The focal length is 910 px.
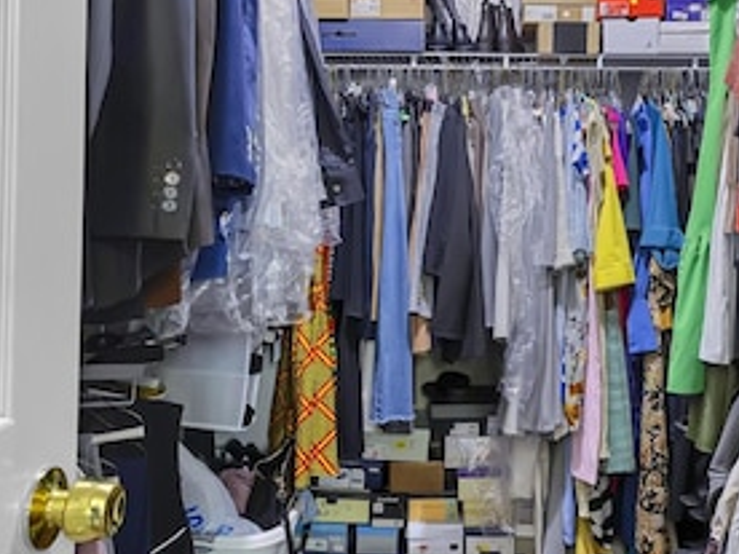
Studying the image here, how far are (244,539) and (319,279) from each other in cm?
73

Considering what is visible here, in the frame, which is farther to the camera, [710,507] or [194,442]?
[194,442]

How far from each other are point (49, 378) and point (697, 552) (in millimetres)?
2126

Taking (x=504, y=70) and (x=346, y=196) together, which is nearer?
(x=346, y=196)

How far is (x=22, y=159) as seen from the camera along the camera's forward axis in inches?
24.5

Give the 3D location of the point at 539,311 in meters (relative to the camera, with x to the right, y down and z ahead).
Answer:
(0.50, 0.10, 2.65)

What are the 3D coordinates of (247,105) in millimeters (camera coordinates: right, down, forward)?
(-160, -231, 1227)

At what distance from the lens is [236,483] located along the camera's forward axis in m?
2.63

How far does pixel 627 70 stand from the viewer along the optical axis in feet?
9.26

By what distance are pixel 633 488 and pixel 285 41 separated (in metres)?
1.76

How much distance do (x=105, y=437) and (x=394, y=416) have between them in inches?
54.7

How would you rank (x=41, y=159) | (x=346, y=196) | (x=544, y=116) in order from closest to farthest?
(x=41, y=159) → (x=346, y=196) → (x=544, y=116)

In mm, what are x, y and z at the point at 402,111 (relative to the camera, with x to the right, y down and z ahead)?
(106, -506, 2741)

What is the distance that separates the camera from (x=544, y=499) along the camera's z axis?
9.21ft

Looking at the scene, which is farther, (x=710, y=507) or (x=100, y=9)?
(x=710, y=507)

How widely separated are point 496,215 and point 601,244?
324mm

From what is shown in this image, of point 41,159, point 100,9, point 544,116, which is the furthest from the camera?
point 544,116

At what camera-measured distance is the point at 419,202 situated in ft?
8.84

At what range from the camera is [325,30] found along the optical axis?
2780mm

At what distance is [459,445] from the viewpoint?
2927mm

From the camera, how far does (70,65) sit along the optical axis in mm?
700

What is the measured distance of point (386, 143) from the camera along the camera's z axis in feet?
8.79

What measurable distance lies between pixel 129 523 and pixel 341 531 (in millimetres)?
1579
